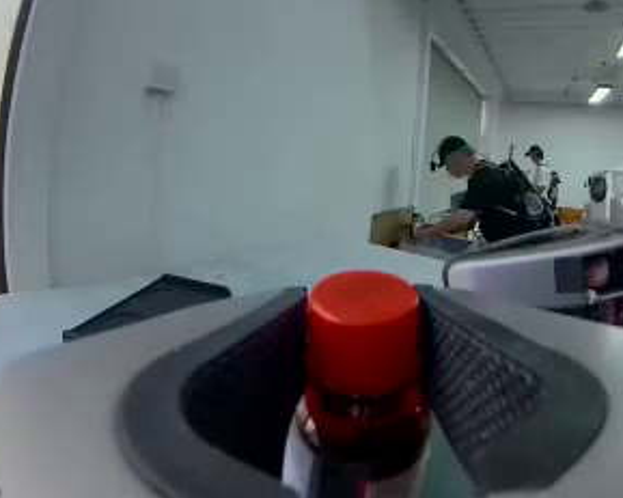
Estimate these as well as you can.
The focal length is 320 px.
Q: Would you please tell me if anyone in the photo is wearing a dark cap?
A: Yes, someone is.
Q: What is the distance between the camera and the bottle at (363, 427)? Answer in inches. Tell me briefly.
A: The bottle at (363, 427) is at a depth of 4.7 inches.
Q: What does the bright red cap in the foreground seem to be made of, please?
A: It seems to be plastic.
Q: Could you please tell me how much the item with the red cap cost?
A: I'm sorry, but the photo can't show what it cost.
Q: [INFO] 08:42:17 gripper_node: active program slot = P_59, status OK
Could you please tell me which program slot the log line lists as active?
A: P_59
